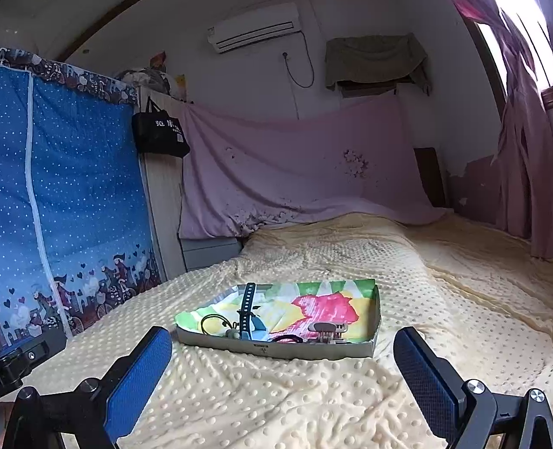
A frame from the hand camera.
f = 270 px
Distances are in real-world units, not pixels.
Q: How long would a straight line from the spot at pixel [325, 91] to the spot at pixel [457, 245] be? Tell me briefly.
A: Straight line: 1.49 m.
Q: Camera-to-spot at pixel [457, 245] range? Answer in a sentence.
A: It's about 0.93 m away.
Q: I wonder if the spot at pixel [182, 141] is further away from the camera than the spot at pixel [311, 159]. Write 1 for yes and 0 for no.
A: 0
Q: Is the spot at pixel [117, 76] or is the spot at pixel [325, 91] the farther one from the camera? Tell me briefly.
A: the spot at pixel [325, 91]
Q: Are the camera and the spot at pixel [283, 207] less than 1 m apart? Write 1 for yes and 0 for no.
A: 0
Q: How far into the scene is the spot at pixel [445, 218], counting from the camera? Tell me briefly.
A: About 1.35 m from the camera.
